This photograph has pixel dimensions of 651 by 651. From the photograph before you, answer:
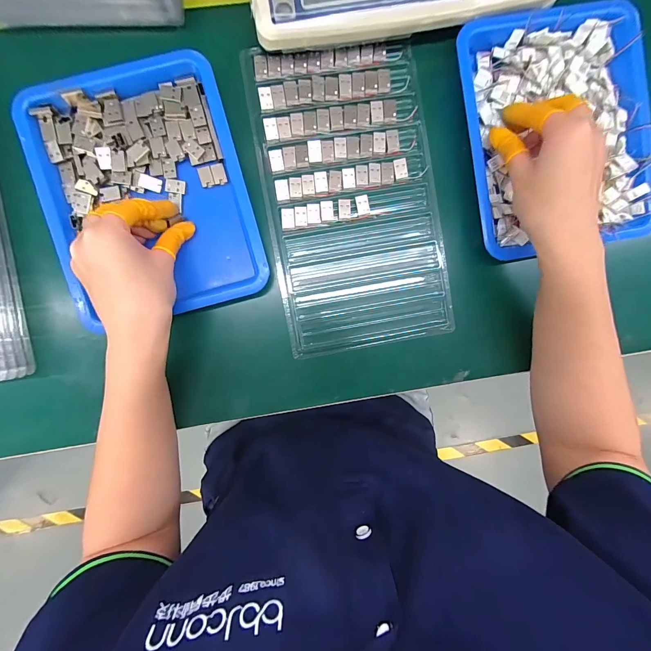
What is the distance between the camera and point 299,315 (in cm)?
32.0

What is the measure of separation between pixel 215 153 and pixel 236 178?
0.037 meters

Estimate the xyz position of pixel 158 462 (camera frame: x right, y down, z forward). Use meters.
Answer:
(-0.145, 0.119, 0.282)

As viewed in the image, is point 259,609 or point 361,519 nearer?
point 259,609

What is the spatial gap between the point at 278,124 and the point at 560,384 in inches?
14.06

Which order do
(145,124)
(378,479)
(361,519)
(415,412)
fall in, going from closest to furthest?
(361,519) < (378,479) < (145,124) < (415,412)

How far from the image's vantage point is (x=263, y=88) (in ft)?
0.987

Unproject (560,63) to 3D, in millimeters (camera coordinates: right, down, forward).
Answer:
(214, -239, 296)

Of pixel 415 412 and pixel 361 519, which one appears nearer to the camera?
pixel 361 519

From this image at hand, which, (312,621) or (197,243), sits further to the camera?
(197,243)

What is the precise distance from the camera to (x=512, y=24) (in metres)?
0.296

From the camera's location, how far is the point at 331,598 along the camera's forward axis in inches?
7.00

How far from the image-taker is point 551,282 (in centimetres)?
26.7

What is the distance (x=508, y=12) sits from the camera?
0.294 m

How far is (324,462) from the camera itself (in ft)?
0.935

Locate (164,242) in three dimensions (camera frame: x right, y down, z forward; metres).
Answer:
(-0.138, -0.071, 0.279)

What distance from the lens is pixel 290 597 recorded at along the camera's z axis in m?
0.184

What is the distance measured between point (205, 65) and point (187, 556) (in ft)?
1.298

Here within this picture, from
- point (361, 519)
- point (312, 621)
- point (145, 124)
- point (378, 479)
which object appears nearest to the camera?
point (312, 621)

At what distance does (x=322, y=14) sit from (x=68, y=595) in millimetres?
494

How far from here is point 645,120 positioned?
0.302 meters

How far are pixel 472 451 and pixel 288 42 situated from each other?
1238 mm

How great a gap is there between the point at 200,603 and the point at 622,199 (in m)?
0.480
